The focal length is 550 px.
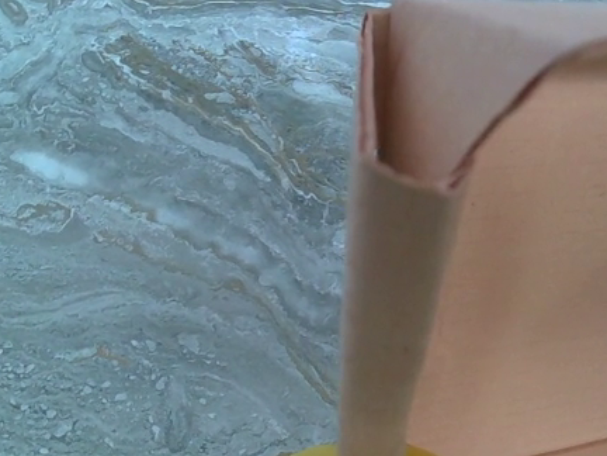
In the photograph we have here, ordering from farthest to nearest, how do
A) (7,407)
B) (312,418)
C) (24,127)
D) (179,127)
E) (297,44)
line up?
1. (297,44)
2. (179,127)
3. (24,127)
4. (312,418)
5. (7,407)

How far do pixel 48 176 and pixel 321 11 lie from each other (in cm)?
21.4

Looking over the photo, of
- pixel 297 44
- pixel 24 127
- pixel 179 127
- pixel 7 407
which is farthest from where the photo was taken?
pixel 297 44

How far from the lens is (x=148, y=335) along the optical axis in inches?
9.27

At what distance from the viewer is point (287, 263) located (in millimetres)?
272

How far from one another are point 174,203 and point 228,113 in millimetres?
67

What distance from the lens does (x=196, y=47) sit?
33.1 cm

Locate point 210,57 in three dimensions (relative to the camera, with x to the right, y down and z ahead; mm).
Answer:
(-53, -98, 330)

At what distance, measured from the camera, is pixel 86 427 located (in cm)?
21.1

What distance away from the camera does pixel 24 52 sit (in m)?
0.29

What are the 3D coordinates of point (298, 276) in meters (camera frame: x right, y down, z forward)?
(-0.002, 0.024, 0.270)

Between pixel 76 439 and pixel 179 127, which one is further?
pixel 179 127

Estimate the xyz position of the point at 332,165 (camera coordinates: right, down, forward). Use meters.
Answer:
(0.017, -0.035, 0.314)

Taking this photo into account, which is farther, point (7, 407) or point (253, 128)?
point (253, 128)

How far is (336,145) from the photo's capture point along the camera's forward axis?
0.32 meters

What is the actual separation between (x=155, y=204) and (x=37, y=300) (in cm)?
6.7

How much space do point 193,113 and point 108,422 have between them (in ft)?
0.54

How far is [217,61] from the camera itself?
0.33 meters

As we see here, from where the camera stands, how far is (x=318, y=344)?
0.26m

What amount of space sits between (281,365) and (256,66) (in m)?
0.18

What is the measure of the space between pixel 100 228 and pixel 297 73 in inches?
6.13

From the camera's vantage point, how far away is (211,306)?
9.85 inches
